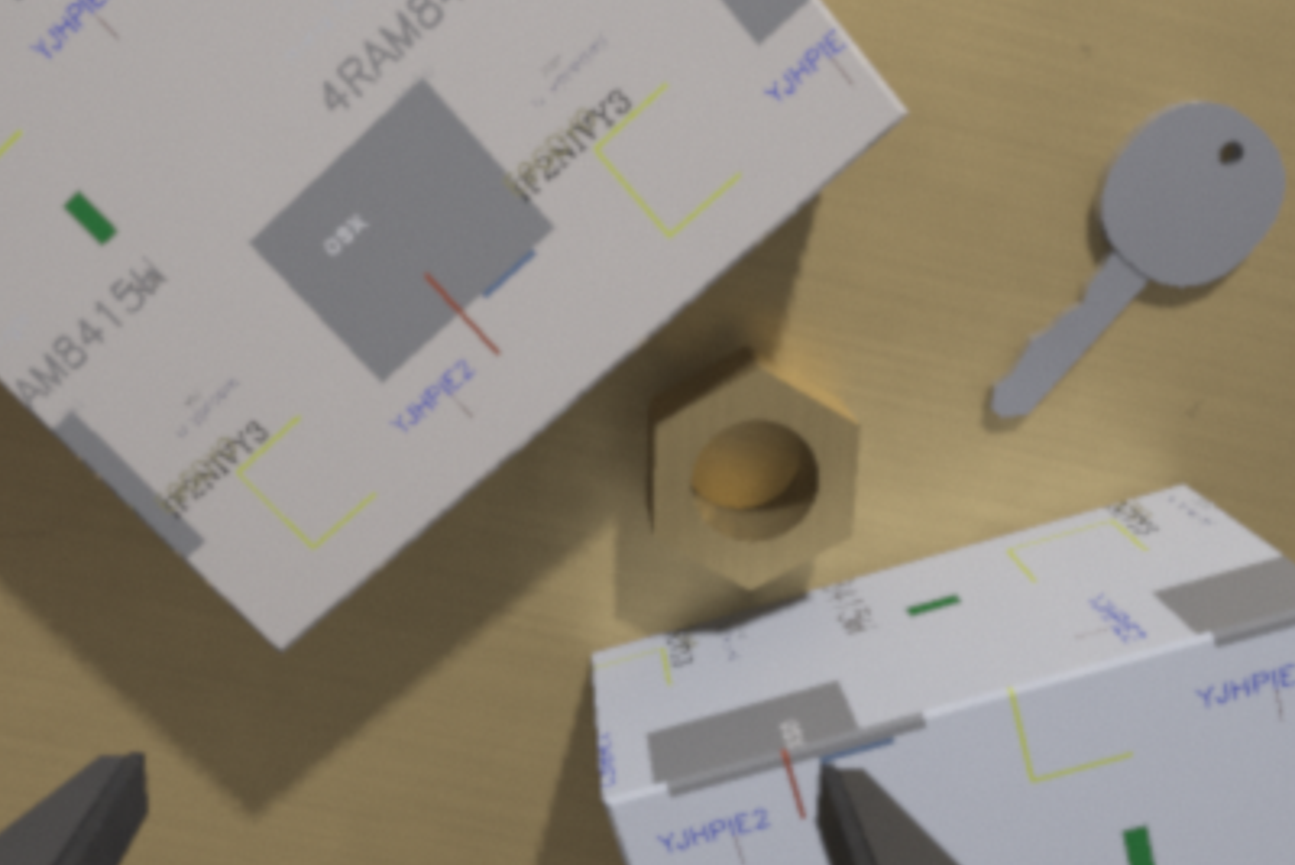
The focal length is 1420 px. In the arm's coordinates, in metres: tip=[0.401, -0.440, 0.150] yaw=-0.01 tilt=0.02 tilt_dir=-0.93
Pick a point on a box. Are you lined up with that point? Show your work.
Box: pixel (331, 192)
Where the gripper would land: (504, 511)
Error right in the image ≈ -0.022 m
Error up in the image ≈ 0.059 m
Image right, in the arm's axes = (cos(yaw), sin(yaw)) = (cos(-0.01), sin(-0.01)) = (1.000, -0.010)
Image up, in the arm's axes = (-sin(yaw), cos(yaw)) = (0.010, 1.000)
Move = error right · image right + error up · image up = -0.022 · (1.000, -0.010) + 0.059 · (0.010, 1.000) = (-0.021, 0.059) m
Goal = tip + move = (0.401, -0.440) + (-0.021, 0.059) = (0.380, -0.381) m
Distance to move = √((-0.021)² + 0.059²) = 0.063 m
Lined up (within 0.02 m)? 0.063 ≥ 0.02, so no
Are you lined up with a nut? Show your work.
Nut: pixel (778, 519)
Where the gripper would land: (504, 511)
Error right in the image ≈ 0.045 m
Error up in the image ≈ 0.002 m
Image right, in the arm's axes = (cos(yaw), sin(yaw)) = (cos(-0.01), sin(-0.01)) = (1.000, -0.010)
Image up, in the arm's axes = (-sin(yaw), cos(yaw)) = (0.010, 1.000)
Move = error right · image right + error up · image up = 0.045 · (1.000, -0.010) + 0.002 · (0.010, 1.000) = (0.045, 0.002) m
Goal = tip + move = (0.401, -0.440) + (0.045, 0.002) = (0.446, -0.438) m
Distance to move = √(0.045² + 0.002²) = 0.045 m
Lined up (within 0.02 m)? 0.045 ≥ 0.02, so no
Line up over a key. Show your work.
Key: pixel (1157, 228)
Where the gripper would land: (504, 511)
Error right in the image ≈ 0.104 m
Error up in the image ≈ 0.050 m
Image right, in the arm's axes = (cos(yaw), sin(yaw)) = (cos(-0.01), sin(-0.01)) = (1.000, -0.010)
Image up, in the arm's axes = (-sin(yaw), cos(yaw)) = (0.010, 1.000)
Move = error right · image right + error up · image up = 0.104 · (1.000, -0.010) + 0.050 · (0.010, 1.000) = (0.104, 0.049) m
Goal = tip + move = (0.401, -0.440) + (0.104, 0.049) = (0.505, -0.391) m
Distance to move = √(0.104² + 0.049²) = 0.115 m
Lined up already (within 0.02 m)? 0.115 ≥ 0.02, so no
